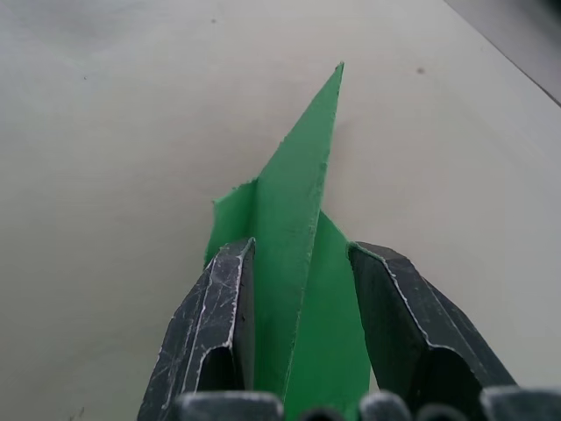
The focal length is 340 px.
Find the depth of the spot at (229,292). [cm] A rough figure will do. 7 centimetres
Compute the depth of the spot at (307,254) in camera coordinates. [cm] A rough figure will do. 10 centimetres
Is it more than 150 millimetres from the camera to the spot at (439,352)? No
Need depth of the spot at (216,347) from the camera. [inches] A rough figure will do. 2 inches
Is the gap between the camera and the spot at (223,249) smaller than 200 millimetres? Yes
